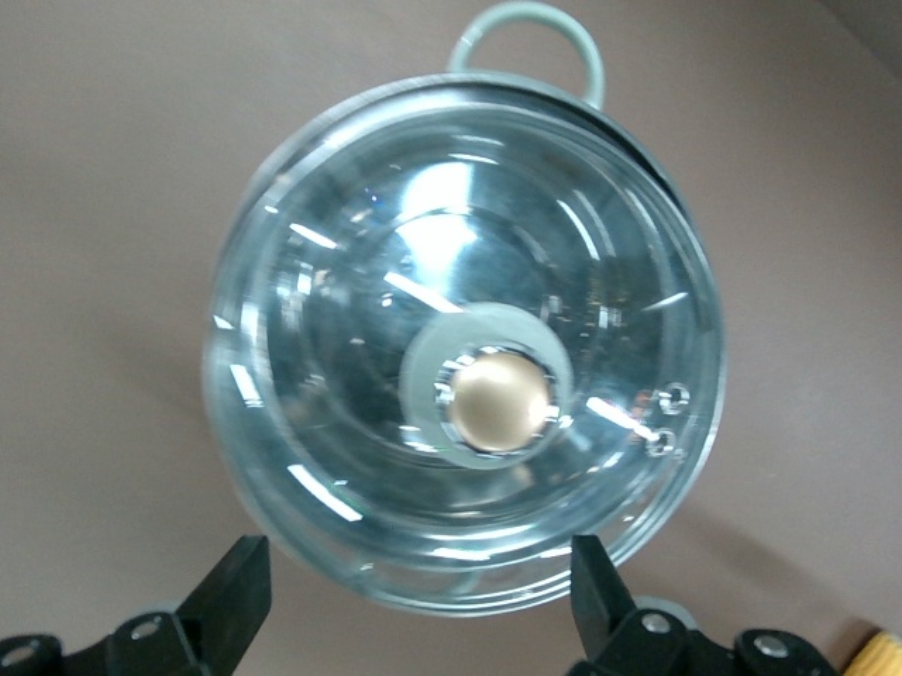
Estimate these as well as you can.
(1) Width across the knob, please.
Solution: Roughly 3.6 centimetres.
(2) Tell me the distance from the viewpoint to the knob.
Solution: Roughly 19.0 centimetres.
